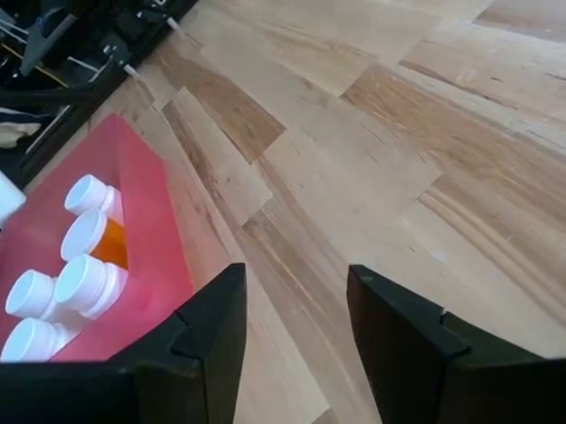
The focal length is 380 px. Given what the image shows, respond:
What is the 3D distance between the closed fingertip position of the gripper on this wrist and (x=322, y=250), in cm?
13.3

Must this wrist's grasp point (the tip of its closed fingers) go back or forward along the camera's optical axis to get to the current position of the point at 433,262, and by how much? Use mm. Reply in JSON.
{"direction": "forward", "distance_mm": 89}

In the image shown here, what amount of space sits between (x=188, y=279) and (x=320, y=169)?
0.433ft

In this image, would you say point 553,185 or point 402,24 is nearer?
point 553,185

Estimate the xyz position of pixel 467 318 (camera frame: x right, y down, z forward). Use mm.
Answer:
(84, 49, 177)

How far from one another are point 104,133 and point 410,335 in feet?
1.319

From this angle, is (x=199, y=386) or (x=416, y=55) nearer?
(x=199, y=386)

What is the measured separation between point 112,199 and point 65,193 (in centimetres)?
13.4

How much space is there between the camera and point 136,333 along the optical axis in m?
0.234

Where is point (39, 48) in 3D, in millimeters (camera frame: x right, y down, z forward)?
(-704, -472, 1056)

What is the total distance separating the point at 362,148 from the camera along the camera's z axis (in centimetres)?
26.5

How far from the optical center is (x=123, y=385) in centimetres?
3.5

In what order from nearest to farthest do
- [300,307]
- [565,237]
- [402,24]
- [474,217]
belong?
1. [565,237]
2. [474,217]
3. [300,307]
4. [402,24]

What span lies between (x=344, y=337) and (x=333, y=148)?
137 mm

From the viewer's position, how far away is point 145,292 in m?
0.234

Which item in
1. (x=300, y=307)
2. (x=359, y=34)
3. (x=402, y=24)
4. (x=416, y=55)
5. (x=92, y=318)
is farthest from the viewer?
(x=359, y=34)

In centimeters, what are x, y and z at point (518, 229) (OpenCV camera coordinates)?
(11.1, 0.8, 18.4)

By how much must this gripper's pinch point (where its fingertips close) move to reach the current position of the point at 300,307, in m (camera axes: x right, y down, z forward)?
(0.005, 0.039, 0.119)

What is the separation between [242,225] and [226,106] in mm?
166

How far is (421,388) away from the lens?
0.216 ft

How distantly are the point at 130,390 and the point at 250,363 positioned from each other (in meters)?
0.206

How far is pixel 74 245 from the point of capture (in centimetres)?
28.3

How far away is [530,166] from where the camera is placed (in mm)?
196

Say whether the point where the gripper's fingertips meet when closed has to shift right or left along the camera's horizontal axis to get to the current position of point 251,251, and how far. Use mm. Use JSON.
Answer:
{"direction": "left", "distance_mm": 28}

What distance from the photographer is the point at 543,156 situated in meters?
0.195

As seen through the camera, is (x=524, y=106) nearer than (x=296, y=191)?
Yes

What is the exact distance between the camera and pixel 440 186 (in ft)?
0.715
